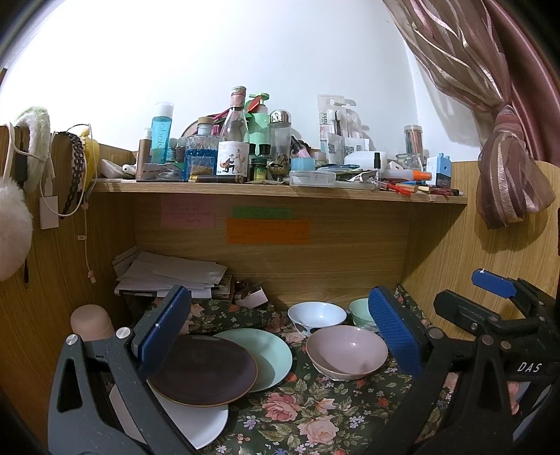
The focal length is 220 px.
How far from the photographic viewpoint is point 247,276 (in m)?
0.540

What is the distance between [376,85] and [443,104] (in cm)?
21.1

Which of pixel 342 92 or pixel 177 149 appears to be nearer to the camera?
pixel 177 149

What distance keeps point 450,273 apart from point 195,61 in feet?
2.814

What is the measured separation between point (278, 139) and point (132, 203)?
403 millimetres

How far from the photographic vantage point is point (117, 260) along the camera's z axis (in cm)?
38.4

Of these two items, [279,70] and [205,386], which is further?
[279,70]

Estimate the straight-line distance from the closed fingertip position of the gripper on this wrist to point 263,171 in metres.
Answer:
0.243

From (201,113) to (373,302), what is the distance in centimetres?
54.5

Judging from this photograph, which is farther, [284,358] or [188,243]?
[188,243]

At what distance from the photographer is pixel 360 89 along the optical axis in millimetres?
492

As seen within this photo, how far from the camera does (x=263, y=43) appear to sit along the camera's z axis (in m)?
0.440

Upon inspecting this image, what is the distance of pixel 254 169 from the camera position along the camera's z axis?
0.340 m

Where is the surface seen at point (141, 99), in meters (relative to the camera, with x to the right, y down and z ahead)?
(-0.385, -0.353, 0.428)

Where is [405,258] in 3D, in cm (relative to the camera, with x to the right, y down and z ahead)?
(38.7, 10.1, 57.5)

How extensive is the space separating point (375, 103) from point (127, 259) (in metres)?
0.784

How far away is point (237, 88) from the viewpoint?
301 millimetres

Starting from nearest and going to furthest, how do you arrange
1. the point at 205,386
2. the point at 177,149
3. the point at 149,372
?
the point at 149,372
the point at 205,386
the point at 177,149

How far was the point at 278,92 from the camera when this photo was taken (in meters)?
0.476

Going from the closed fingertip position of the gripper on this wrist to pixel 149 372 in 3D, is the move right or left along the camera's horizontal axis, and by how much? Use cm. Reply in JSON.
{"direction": "left", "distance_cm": 4.8}

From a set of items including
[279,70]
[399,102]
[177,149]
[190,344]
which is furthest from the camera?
[399,102]

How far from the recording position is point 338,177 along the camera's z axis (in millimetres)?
324

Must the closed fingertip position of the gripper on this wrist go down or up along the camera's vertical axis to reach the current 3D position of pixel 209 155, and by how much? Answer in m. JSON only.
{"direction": "up", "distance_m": 0.146}

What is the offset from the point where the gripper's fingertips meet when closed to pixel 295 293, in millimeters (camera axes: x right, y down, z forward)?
(44, 150, 433)

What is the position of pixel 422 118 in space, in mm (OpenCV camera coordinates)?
(448, -337, 500)

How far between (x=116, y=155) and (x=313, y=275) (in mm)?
572

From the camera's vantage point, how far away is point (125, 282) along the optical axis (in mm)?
343
